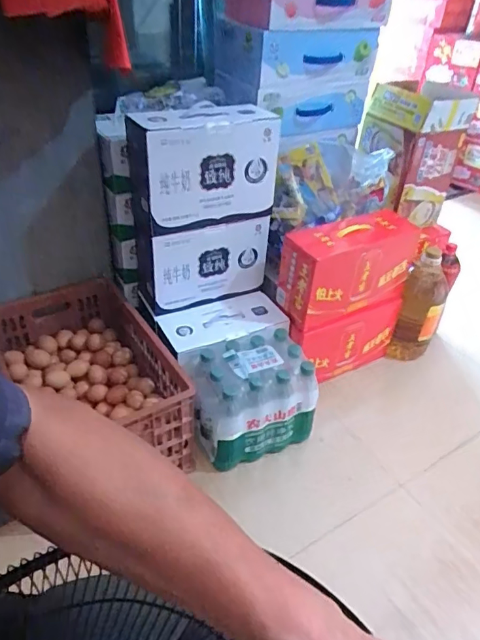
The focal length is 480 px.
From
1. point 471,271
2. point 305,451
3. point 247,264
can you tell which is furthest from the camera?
point 471,271

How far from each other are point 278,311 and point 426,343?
53.3 centimetres

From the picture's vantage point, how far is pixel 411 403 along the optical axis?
1.241 metres

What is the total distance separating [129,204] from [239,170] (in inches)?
10.26

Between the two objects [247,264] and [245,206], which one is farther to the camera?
[247,264]

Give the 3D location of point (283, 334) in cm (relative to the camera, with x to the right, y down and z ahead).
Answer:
(10.1, 3.3, 112.3)

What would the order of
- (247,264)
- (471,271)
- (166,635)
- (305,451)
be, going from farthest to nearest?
(471,271), (247,264), (305,451), (166,635)

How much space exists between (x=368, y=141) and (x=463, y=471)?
88.0 cm

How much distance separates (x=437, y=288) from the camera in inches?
51.41

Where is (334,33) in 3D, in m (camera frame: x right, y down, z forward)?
(0.229, -0.695, 1.170)

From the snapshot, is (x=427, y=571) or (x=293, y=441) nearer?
(x=427, y=571)

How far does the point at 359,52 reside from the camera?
1216mm

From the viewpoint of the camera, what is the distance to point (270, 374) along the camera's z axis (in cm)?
100.7

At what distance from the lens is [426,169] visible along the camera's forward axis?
131.5 centimetres

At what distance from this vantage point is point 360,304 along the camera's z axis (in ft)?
4.138

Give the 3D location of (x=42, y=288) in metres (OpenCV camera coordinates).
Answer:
(-0.508, -0.080, 1.240)

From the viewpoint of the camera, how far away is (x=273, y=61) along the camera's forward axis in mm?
1120

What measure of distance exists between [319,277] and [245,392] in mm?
328

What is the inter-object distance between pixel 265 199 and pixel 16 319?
25.51 inches

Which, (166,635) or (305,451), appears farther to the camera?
(305,451)

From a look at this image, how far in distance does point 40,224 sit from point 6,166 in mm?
160

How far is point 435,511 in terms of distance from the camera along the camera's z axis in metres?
1.037

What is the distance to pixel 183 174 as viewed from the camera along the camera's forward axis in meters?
0.975
